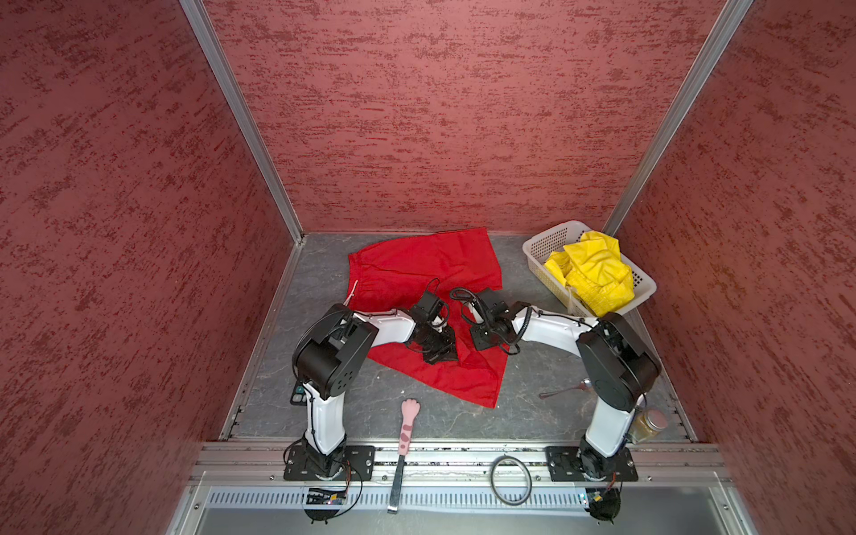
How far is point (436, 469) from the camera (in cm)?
75.3
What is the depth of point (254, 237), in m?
0.985
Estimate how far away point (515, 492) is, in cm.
72.0
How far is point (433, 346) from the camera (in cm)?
83.3
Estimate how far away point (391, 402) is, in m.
0.845
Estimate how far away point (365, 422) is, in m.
0.814
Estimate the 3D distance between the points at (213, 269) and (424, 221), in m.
0.689
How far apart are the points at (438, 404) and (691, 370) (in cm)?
67.9
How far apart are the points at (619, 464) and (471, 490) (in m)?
0.354
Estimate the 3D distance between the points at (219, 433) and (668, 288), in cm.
130.5
